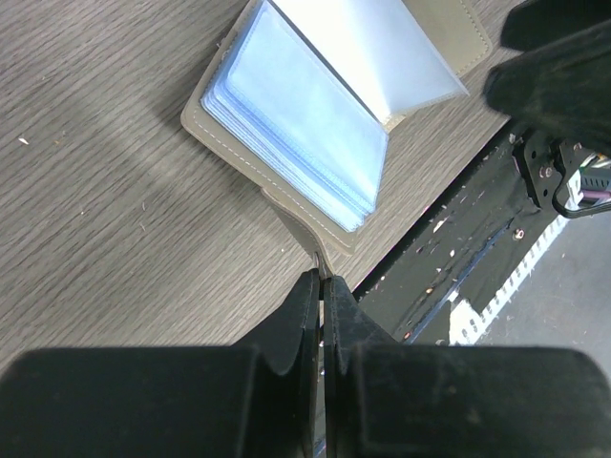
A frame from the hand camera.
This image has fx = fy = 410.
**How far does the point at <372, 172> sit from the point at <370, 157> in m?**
Somewhere around 0.008m.

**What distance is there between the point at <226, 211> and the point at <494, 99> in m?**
Estimated: 0.134m.

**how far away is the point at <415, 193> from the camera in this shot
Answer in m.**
Roughly 0.271m.

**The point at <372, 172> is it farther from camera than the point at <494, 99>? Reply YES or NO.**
YES

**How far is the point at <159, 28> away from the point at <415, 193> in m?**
0.176m or so.

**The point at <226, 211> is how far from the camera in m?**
Around 0.208m.

